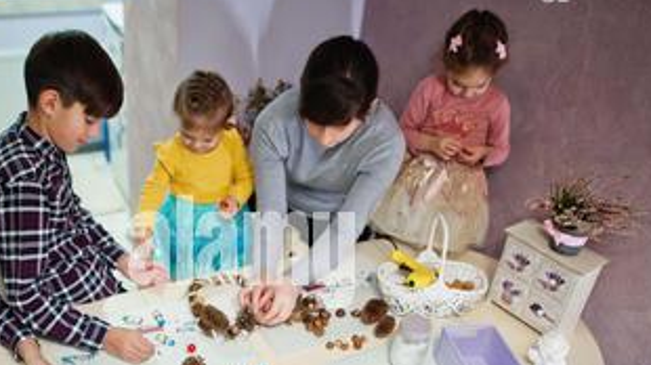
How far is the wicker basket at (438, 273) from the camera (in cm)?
162.1
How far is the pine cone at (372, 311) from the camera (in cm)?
159.5
